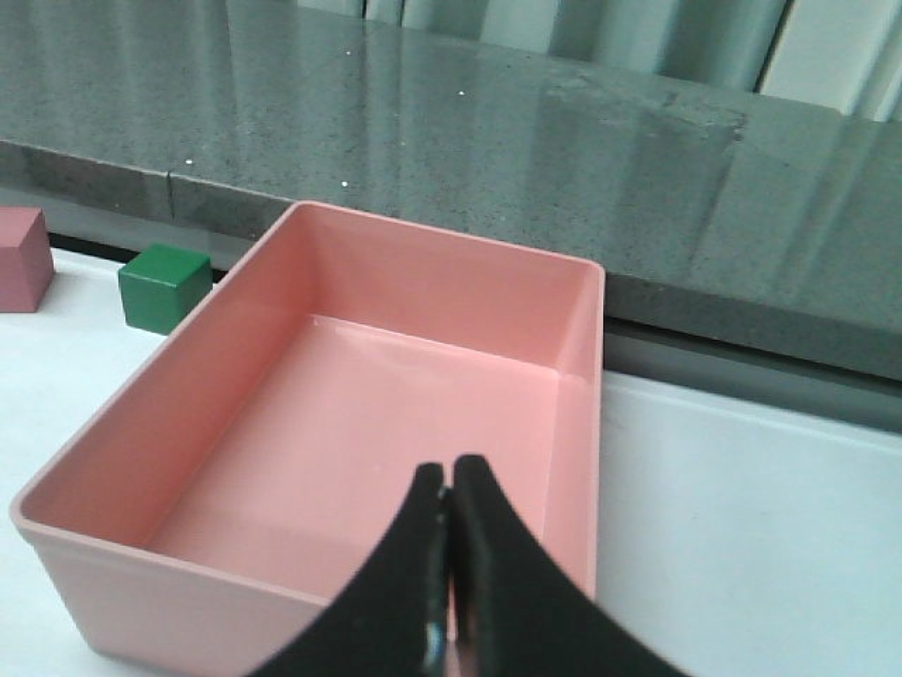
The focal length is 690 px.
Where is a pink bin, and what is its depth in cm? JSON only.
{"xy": [371, 346], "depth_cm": 55.9}
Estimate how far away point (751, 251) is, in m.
0.589
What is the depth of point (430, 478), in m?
0.104
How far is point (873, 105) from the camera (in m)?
1.010
